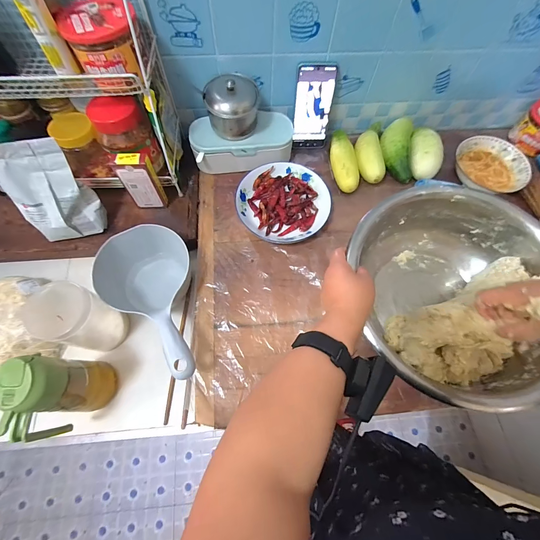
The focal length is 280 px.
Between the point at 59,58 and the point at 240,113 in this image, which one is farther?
the point at 240,113

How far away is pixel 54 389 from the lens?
1.123 feet

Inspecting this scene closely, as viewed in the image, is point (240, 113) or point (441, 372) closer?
point (441, 372)

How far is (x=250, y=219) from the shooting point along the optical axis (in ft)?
1.748

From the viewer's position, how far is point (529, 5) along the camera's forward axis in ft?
1.399

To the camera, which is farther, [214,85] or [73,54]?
[214,85]

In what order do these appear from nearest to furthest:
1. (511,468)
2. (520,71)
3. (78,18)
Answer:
(78,18)
(520,71)
(511,468)

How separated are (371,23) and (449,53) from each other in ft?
0.518

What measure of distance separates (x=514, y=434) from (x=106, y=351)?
1090 millimetres

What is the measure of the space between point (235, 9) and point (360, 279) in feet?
1.449

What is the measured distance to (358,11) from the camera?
0.428 metres

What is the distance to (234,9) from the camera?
42.0 cm

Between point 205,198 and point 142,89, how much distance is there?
20.3cm

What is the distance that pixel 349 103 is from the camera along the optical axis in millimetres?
561

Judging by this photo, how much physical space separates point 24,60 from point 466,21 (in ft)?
2.287

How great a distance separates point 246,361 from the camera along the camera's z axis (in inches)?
18.20

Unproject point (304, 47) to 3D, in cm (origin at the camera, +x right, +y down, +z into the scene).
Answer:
(5.8, -37.3, 46.9)

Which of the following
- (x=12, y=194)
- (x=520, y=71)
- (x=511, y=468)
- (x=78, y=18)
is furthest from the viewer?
(x=511, y=468)

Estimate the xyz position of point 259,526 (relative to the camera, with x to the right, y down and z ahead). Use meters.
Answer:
(-0.007, 0.159, 0.174)

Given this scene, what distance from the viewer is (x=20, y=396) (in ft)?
1.021

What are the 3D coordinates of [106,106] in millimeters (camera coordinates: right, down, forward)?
(-254, -255, 436)

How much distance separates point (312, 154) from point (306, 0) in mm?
245

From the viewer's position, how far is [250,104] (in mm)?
497
